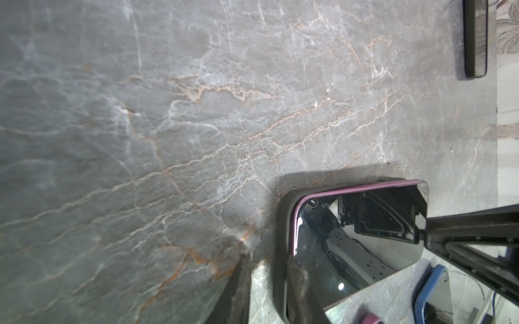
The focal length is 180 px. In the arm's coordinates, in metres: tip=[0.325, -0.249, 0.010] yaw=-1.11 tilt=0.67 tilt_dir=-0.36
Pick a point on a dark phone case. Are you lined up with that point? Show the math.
Dark phone case: pixel (282, 238)
Spot straight below the gripper: (256, 256)
Offset right in the image ≈ 0.013 m
Offset up in the image ≈ 0.009 m
Image right, in the arm's axes = (cos(yaw), sin(yaw)) = (cos(-1.11), sin(-1.11)) = (0.445, -0.896)
Image up, in the arm's axes = (-sin(yaw), cos(yaw)) = (0.896, 0.445)
Move = offset right × image right + offset up × image up = 0.013 × (0.445, -0.896) + 0.009 × (0.896, 0.445) = (0.014, -0.008) m
New position = tip + move = (0.325, -0.249) + (0.014, -0.008) = (0.339, -0.257) m
Length of the move = √(0.014² + (-0.008)²) = 0.016 m
Lined up (within 0.02 m)? 0.016 < 0.02, so yes
